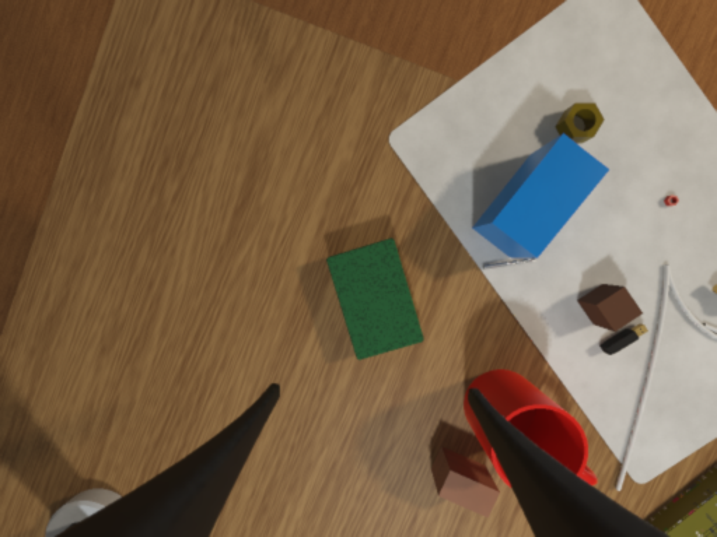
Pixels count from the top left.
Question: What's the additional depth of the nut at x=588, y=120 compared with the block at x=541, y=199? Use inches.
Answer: ~1.7 inches

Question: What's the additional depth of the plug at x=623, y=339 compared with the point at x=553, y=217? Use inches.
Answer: ~1.8 inches

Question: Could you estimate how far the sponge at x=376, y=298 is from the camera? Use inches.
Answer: ~12.8 inches

